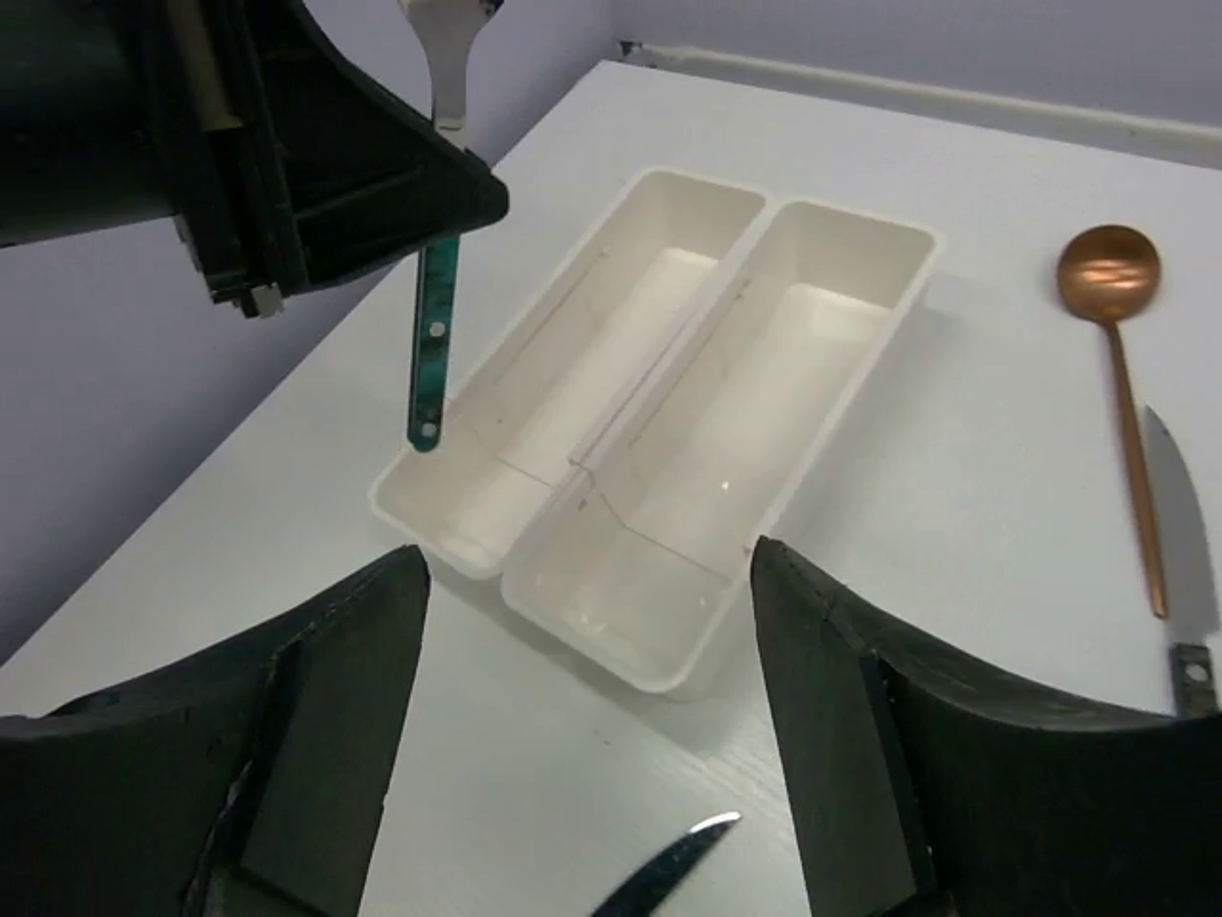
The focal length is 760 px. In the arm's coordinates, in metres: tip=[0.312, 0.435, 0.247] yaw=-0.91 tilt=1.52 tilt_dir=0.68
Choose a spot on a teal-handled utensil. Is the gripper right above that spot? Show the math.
Teal-handled utensil: at (430, 335)
Spot straight below the gripper: (744, 809)
Offset right in the image ≈ -0.076 m
Offset up in the image ≈ 0.129 m
Image right, in the arm's axes = (cos(yaw), sin(yaw)) = (cos(-0.91), sin(-0.91)) = (0.614, -0.790)
Image up, in the arm's axes = (-sin(yaw), cos(yaw)) = (0.790, 0.614)
Move = offset right × image right + offset up × image up = -0.076 × (0.614, -0.790) + 0.129 × (0.790, 0.614) = (0.055, 0.139) m
Target = tip + move = (0.312, 0.435) + (0.055, 0.139) = (0.367, 0.574) m
Length of the move = √(0.055² + 0.139²) = 0.149 m
Lined up (within 0.02 m)? 0.149 ≥ 0.02, so no
